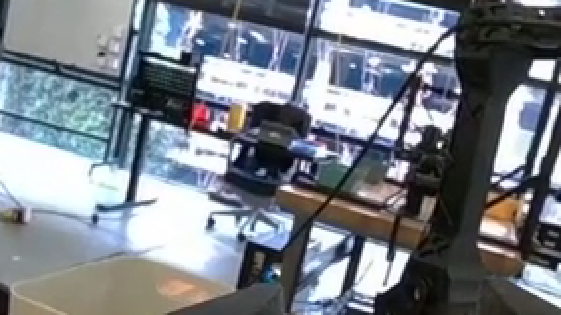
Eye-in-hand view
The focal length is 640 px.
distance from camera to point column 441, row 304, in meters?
0.607 meters or so.
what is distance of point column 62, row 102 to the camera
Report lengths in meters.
The depth is 4.838 meters.
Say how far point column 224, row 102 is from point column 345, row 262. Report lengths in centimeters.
Straight line: 164.8 centimeters.
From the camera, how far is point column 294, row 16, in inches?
That's 174.1 inches.
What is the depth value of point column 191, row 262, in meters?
That's 3.629 meters.
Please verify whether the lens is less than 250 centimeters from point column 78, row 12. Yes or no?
No
